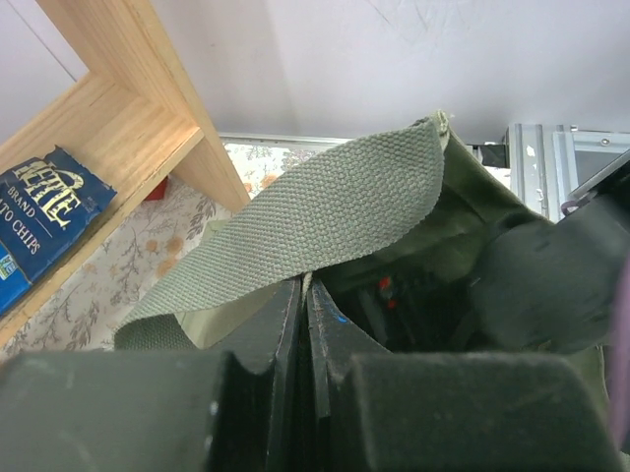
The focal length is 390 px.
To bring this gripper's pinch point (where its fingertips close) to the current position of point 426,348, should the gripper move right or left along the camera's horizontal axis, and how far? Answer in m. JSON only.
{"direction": "right", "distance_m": 0.072}

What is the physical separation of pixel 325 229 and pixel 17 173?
15.29 inches

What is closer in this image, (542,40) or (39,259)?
(39,259)

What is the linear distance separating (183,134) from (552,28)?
442 mm

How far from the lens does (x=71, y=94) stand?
454 millimetres

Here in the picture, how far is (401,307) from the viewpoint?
0.771 ft

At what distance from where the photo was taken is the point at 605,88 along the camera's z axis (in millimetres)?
509

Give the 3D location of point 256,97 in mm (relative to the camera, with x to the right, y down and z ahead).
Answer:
(-85, -236, 641)

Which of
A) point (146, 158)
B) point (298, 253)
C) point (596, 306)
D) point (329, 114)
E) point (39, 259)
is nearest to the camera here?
point (298, 253)

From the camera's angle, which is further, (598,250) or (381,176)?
(598,250)

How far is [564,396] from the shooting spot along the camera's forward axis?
31 mm

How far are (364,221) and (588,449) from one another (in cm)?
9.9

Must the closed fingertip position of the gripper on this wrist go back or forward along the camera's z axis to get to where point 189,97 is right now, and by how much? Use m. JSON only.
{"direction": "forward", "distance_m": 0.218}

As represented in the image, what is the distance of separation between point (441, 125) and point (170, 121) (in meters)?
0.344

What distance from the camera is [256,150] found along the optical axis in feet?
2.155

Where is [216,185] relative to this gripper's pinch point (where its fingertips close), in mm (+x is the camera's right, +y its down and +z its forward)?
(-126, -94, 390)

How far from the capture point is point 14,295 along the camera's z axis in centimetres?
32.1

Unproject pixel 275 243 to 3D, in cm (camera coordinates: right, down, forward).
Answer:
(-1.1, 0.1, 12.9)

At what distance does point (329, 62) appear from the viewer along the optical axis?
54.9cm

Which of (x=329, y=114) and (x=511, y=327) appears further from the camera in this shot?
(x=329, y=114)

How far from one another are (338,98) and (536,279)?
507 millimetres

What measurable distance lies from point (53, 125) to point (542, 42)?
58.7 cm

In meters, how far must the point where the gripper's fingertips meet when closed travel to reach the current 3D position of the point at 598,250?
0.120

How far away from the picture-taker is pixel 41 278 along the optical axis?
33.9 centimetres

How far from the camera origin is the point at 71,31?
1.324ft

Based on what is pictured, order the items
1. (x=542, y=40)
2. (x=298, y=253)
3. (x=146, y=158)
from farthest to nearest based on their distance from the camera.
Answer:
1. (x=542, y=40)
2. (x=146, y=158)
3. (x=298, y=253)

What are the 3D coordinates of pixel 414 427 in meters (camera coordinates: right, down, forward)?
(0.009, 0.015, 0.031)
